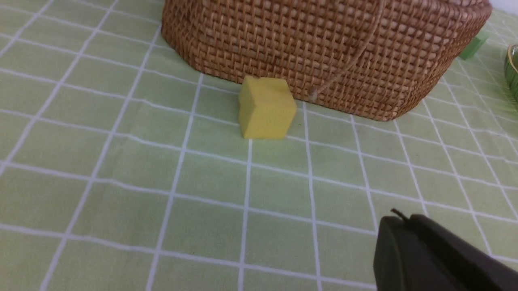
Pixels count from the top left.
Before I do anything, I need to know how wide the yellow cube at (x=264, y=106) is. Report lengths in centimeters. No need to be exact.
around 5 cm

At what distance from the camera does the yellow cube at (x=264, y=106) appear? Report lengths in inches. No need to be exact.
around 10 in

